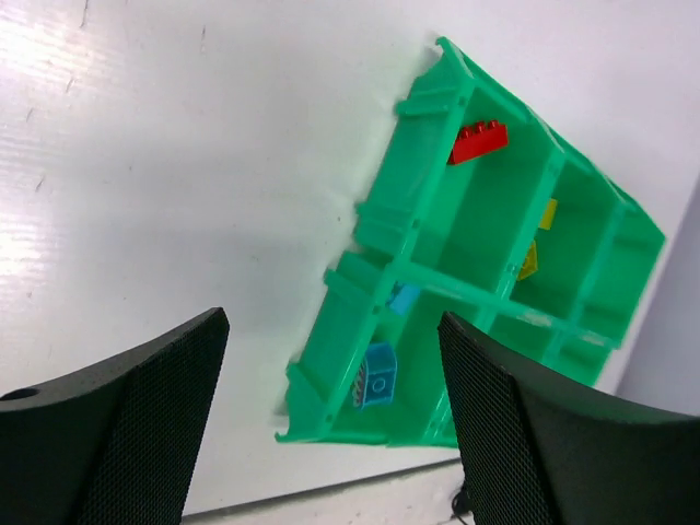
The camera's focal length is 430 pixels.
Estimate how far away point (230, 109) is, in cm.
29.1
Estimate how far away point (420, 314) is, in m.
0.42
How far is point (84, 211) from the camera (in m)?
0.27
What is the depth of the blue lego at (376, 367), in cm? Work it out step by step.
Actual span ≈ 5.6 cm
Endpoints: (372, 405), (380, 343)
Apparent span = √((380 − 372)² + (405 − 343)²) = 63 px
Depth = focal length × actual span ÷ apparent span = 430 × 5.6 ÷ 63 = 38.2 cm
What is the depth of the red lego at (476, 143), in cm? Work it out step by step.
Actual span ≈ 2.8 cm
Endpoints: (469, 124), (481, 155)
Apparent span = √((481 − 469)² + (155 − 124)²) = 33 px
Depth = focal length × actual span ÷ apparent span = 430 × 2.8 ÷ 33 = 36.5 cm
